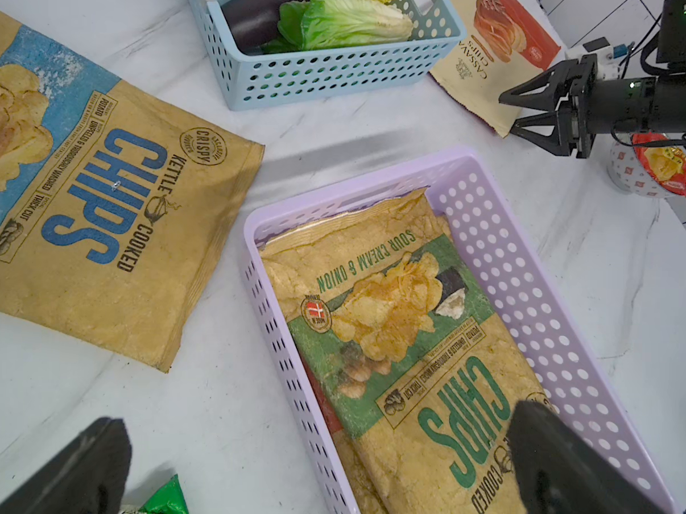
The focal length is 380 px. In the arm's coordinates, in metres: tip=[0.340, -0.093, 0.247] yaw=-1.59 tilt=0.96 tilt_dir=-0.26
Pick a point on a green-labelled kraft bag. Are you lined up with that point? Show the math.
Green-labelled kraft bag: pixel (413, 343)
Spot straight below the gripper: (197, 416)
Gap right in the picture ≈ 0.173 m
Gap up in the picture ≈ 0.053 m
Picture right, in the arm's axes = (cos(yaw), sin(yaw)) = (cos(-1.59), sin(-1.59)) = (-0.019, -1.000)
Picture up, in the arm's axes = (-sin(yaw), cos(yaw)) = (1.000, -0.019)
Move = gap right · picture right + gap up · picture up = 0.173 · (-0.019, -1.000) + 0.053 · (1.000, -0.019) = (0.050, -0.174) m
Target = tip + move = (0.340, -0.093) + (0.050, -0.174) = (0.390, -0.267) m
Distance to move = √(0.050² + (-0.174)²) = 0.181 m
Lined up (within 0.02 m)? 0.181 ≥ 0.02, so no
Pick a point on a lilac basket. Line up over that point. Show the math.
Lilac basket: pixel (501, 235)
Spot straight below the gripper: (197, 416)
Gap right in the picture ≈ 0.262 m
Gap up in the picture ≈ 0.146 m
Picture right, in the arm's axes = (cos(yaw), sin(yaw)) = (cos(-1.59), sin(-1.59)) = (-0.019, -1.000)
Picture up, in the arm's axes = (-sin(yaw), cos(yaw)) = (1.000, -0.019)
Move = gap right · picture right + gap up · picture up = 0.262 · (-0.019, -1.000) + 0.146 · (1.000, -0.019) = (0.141, -0.265) m
Target = tip + move = (0.340, -0.093) + (0.141, -0.265) = (0.481, -0.358) m
Distance to move = √(0.141² + (-0.265)²) = 0.300 m
Lined up already (within 0.02 m)? 0.300 ≥ 0.02, so no
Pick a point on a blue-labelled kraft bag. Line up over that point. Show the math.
Blue-labelled kraft bag: pixel (15, 178)
Spot straight below the gripper: (197, 416)
Gap right in the picture ≈ -0.155 m
Gap up in the picture ≈ 0.152 m
Picture right, in the arm's axes = (cos(yaw), sin(yaw)) = (cos(-1.59), sin(-1.59)) = (-0.019, -1.000)
Picture up, in the arm's axes = (-sin(yaw), cos(yaw)) = (1.000, -0.019)
Move = gap right · picture right + gap up · picture up = -0.155 · (-0.019, -1.000) + 0.152 · (1.000, -0.019) = (0.155, 0.152) m
Target = tip + move = (0.340, -0.093) + (0.155, 0.152) = (0.495, 0.059) m
Distance to move = √(0.155² + 0.152²) = 0.217 m
Lined up already (within 0.02 m)? 0.217 ≥ 0.02, so no
